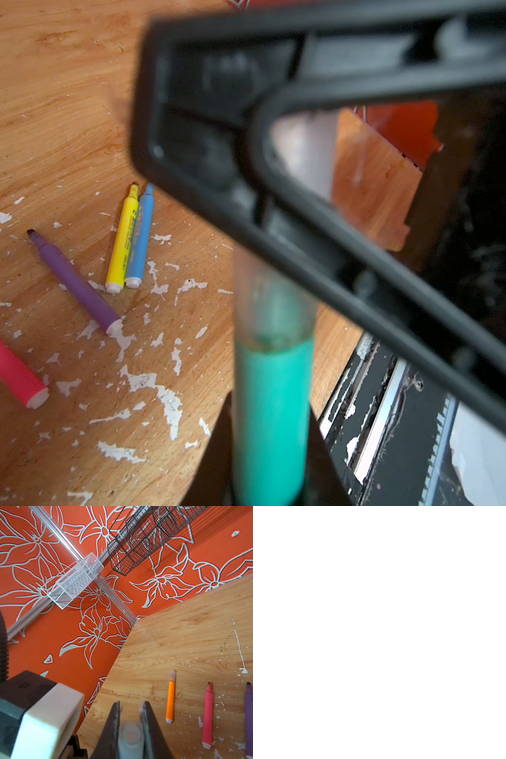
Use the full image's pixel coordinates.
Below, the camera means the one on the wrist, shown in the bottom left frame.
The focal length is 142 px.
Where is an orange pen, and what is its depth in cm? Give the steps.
Location: (170, 698)
Edge pixels: (168, 723), (173, 670)
Apparent size = sqrt((173 - 168)^2 + (723 - 670)^2) = 53 px
Physical size ≈ 13.5 cm
Depth = focal length * physical size / apparent size = 142 * 13.5 / 53 = 36.2 cm
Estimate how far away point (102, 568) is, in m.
0.726
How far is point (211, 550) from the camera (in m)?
0.527
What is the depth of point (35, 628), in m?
0.596
